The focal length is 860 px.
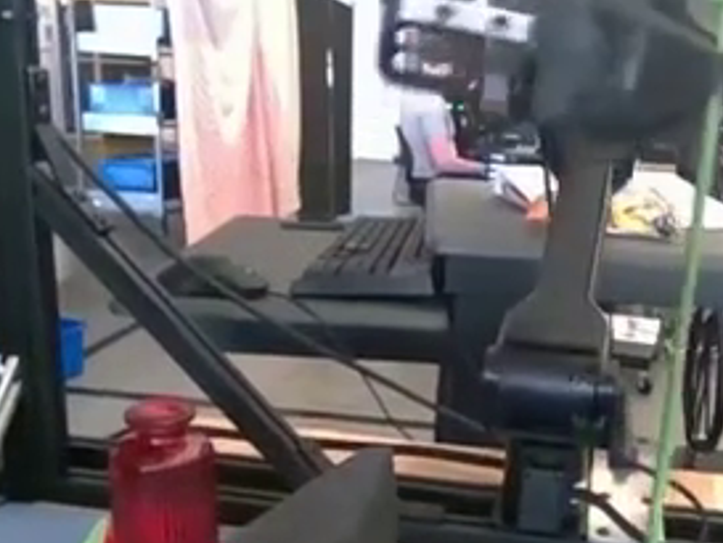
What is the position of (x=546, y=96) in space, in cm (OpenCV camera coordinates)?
(6.7, -6.2, 30.4)

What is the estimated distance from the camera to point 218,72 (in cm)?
386.6

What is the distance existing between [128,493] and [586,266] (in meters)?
0.29

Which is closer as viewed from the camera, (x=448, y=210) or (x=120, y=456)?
(x=120, y=456)

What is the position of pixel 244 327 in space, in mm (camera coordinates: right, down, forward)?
(-118, 60, 926)

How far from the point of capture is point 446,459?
669 mm

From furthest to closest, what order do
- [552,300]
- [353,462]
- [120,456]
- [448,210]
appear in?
[448,210]
[552,300]
[120,456]
[353,462]

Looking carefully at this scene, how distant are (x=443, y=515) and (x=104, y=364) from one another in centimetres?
303.7

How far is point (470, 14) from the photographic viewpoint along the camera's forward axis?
11.97 inches

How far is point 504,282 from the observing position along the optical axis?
87.5 centimetres

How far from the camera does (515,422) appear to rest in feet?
1.79

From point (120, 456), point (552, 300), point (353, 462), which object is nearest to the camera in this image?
point (353, 462)

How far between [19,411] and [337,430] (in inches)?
9.15

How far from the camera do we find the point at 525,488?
21.85 inches

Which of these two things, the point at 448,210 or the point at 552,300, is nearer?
the point at 552,300

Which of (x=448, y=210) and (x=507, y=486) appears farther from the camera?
(x=448, y=210)

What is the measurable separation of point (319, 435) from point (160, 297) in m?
0.18

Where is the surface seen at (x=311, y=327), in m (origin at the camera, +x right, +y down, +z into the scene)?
(-0.050, 0.060, 0.921)

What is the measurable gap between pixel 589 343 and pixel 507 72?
0.27m

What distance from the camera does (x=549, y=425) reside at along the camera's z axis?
53.8cm

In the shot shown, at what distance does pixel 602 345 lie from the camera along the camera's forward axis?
20.74 inches

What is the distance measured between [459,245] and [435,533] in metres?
0.42

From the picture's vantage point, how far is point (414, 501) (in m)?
0.61
